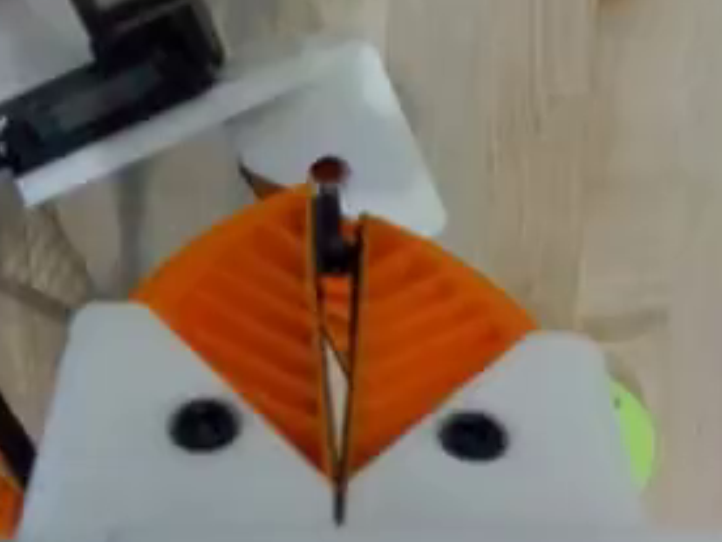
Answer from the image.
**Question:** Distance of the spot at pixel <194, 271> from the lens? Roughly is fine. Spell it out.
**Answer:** seventeen centimetres

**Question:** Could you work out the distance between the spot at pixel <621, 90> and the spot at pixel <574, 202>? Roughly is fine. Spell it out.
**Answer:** five centimetres

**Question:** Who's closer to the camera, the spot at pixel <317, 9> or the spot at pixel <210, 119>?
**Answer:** the spot at pixel <210, 119>

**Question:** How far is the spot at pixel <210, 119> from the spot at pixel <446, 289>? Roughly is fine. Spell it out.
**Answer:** seven centimetres

